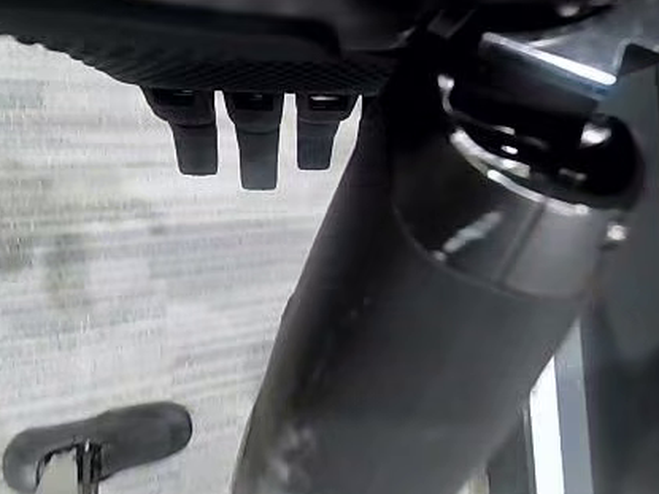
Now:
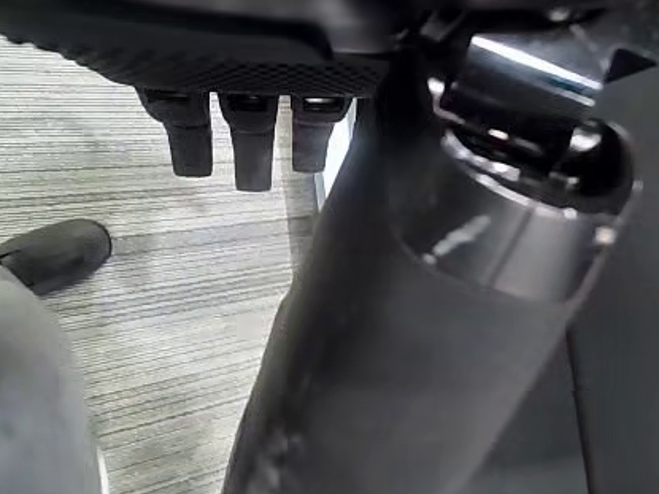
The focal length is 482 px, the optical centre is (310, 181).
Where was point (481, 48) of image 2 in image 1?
moved
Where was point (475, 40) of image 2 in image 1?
moved
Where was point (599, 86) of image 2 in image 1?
on the gripper
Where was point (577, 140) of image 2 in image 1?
on the gripper
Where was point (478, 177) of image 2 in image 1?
moved
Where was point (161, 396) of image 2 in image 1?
hidden
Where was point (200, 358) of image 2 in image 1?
hidden
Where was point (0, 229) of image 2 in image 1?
hidden
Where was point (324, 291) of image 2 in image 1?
on the gripper
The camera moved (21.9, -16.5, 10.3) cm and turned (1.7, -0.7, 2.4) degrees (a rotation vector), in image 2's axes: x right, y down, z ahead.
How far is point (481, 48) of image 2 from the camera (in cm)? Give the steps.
Same point in image 1: it moved, so can't triangulate
Depth ≈ 5.5 cm
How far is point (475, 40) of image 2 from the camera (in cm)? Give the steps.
Same point in image 1: it moved, so can't triangulate
Depth ≈ 5.5 cm
